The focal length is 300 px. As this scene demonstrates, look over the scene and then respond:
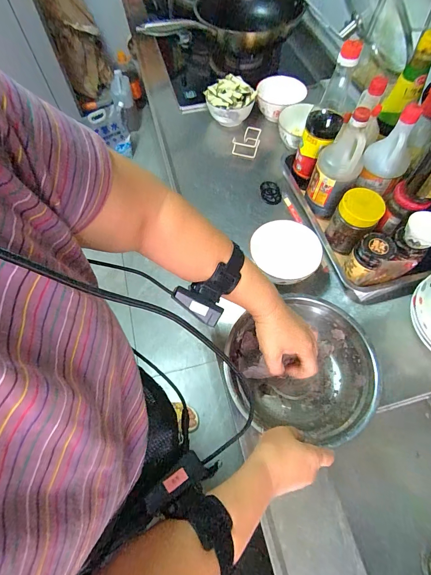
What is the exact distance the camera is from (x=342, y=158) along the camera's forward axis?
568mm

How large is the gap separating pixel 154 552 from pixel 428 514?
2.191 ft

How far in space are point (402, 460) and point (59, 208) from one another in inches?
33.23

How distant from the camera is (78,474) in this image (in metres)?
0.201

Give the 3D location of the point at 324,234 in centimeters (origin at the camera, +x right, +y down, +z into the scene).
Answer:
(23.2, -11.4, 64.4)

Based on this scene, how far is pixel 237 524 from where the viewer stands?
0.964 feet

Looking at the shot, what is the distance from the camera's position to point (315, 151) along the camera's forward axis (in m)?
0.633

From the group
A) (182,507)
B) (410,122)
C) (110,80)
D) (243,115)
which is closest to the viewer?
(182,507)

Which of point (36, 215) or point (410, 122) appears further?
point (410, 122)

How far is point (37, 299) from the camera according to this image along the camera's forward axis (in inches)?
7.35

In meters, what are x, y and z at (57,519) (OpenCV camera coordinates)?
(-0.095, 0.139, 0.182)

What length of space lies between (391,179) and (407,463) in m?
0.624

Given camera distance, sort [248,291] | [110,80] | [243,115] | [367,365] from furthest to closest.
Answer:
[110,80], [243,115], [367,365], [248,291]

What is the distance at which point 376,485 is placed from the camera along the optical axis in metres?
0.686

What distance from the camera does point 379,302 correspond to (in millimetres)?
622

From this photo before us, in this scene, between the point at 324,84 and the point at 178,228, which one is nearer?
the point at 178,228

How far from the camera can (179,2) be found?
3.965 ft

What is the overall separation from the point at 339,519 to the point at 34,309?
0.499 metres

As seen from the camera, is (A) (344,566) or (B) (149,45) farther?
(B) (149,45)

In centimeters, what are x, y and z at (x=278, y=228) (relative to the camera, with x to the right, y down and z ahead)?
(12.6, -11.8, 60.5)

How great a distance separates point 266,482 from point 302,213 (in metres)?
0.552

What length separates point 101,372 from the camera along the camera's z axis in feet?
0.775

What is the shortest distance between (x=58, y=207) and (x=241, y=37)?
0.931 m
